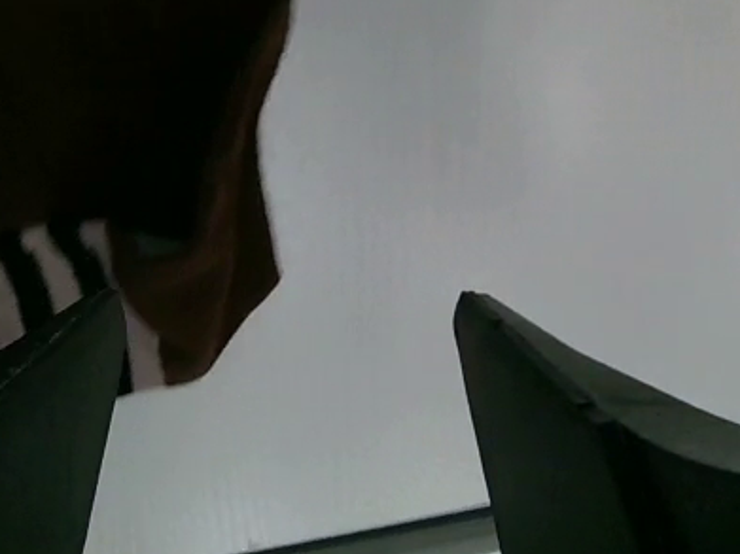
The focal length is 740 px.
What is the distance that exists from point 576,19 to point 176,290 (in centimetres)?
16.7

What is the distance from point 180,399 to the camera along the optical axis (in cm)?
25.8

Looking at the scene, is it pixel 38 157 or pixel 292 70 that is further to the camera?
pixel 292 70

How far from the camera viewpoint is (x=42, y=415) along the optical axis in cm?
9.9

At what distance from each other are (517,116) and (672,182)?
80 millimetres

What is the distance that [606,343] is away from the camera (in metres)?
0.322

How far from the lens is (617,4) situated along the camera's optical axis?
0.264 metres

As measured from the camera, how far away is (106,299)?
0.135 meters

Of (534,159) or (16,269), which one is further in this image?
(534,159)

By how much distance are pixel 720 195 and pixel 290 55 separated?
0.635 ft

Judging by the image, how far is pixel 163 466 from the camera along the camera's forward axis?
266 millimetres

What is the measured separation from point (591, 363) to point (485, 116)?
0.167m

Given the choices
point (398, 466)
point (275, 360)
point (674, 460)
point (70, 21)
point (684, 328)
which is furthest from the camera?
point (684, 328)

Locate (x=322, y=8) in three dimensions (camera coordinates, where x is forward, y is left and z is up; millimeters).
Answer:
(226, 15, 85)

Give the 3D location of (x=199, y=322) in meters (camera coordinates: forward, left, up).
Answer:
(0.235, 0.055, -0.014)

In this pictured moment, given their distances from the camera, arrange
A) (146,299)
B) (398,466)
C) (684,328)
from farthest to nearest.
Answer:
(684,328) > (398,466) > (146,299)

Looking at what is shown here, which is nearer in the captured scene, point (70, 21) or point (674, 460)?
point (674, 460)

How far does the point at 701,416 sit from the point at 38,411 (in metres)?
0.083

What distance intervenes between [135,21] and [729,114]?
23.2 cm

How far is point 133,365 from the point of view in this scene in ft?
0.795

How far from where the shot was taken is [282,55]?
22.7cm

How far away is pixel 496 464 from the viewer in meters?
0.127

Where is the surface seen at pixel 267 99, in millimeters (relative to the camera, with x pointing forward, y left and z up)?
(230, 33, 57)
